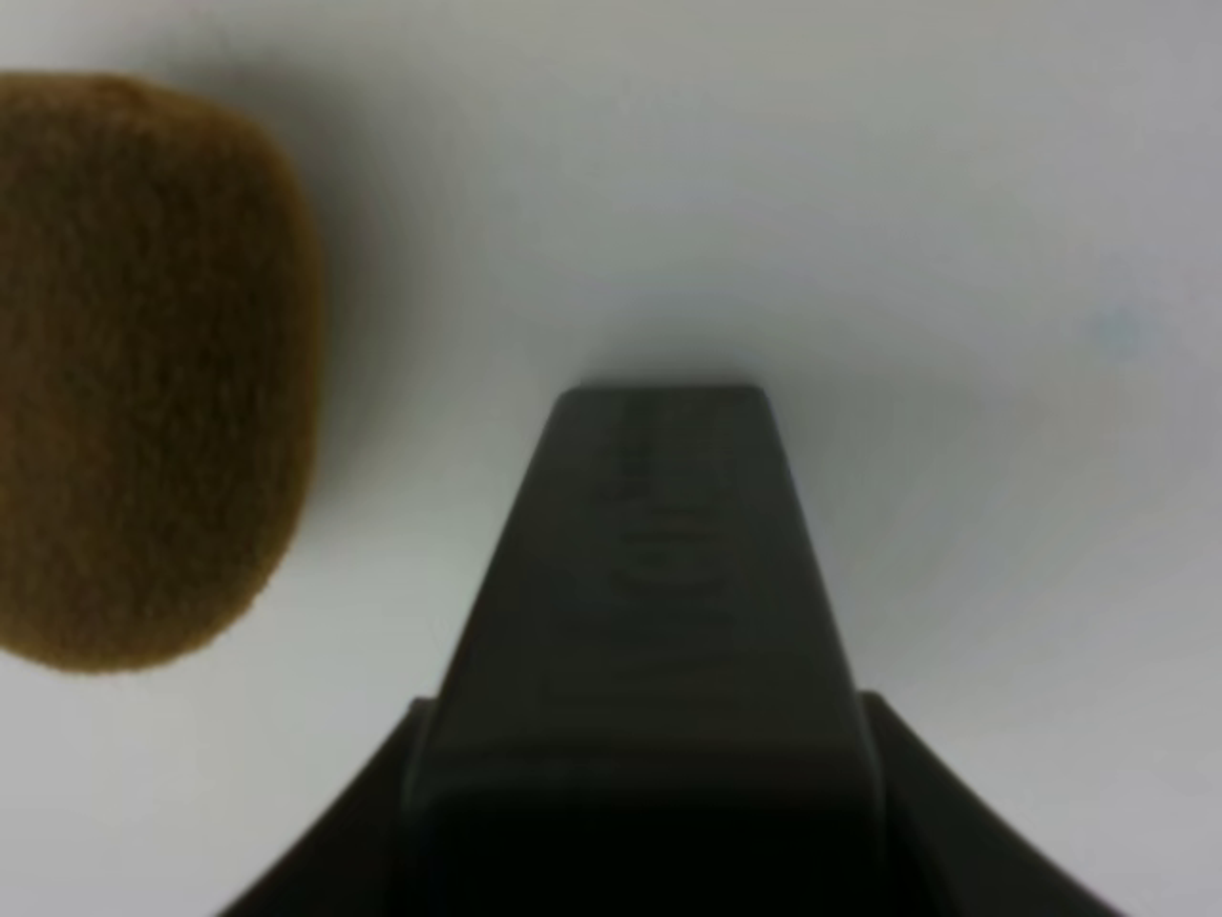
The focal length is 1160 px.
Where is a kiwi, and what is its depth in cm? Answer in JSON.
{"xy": [134, 363], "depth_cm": 13.2}
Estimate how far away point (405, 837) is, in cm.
8.8
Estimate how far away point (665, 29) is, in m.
0.17
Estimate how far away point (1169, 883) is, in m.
0.21
